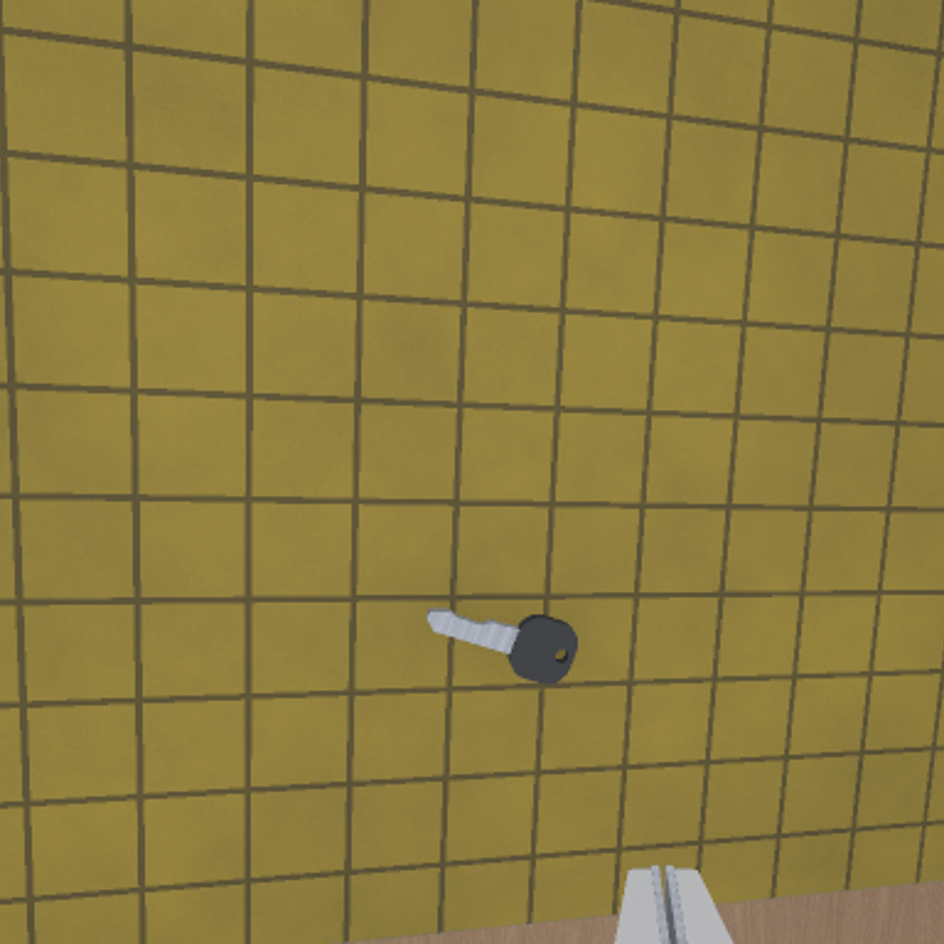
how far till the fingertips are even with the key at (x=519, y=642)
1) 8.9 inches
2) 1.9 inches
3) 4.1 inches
3
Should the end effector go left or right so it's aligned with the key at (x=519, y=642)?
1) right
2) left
2
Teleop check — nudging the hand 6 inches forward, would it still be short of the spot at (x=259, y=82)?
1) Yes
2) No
2
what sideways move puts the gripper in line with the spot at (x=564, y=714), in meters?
0.016 meters left
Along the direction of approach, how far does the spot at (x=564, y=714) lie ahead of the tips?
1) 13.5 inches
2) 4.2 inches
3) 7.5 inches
2
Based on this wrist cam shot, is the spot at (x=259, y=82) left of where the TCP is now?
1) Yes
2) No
1
